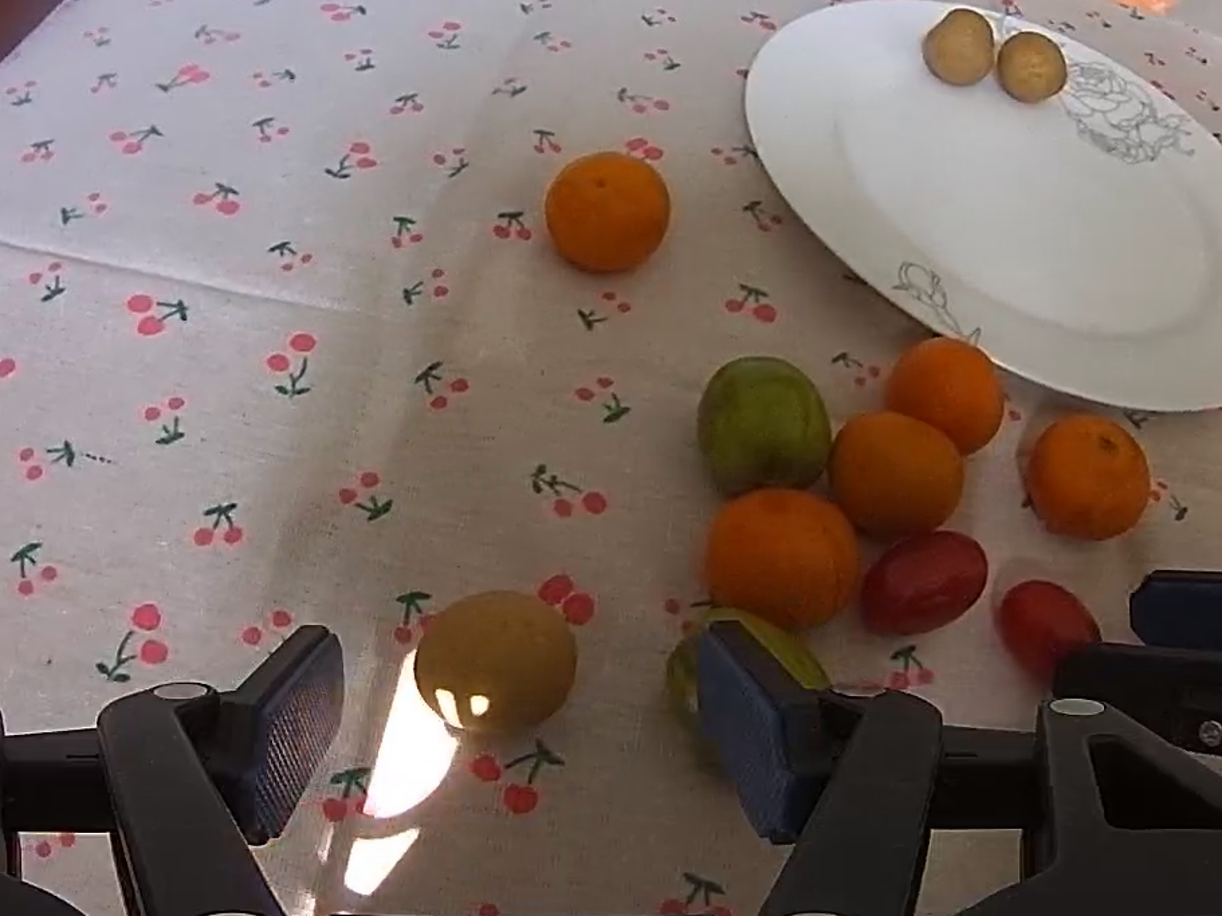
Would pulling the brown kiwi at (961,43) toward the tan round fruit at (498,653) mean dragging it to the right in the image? No
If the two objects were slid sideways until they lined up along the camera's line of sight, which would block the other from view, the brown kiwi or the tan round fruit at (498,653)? The tan round fruit
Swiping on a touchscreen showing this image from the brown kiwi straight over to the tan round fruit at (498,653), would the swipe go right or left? Left
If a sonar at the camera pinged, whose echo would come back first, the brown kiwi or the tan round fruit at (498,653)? The tan round fruit
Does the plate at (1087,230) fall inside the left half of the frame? No
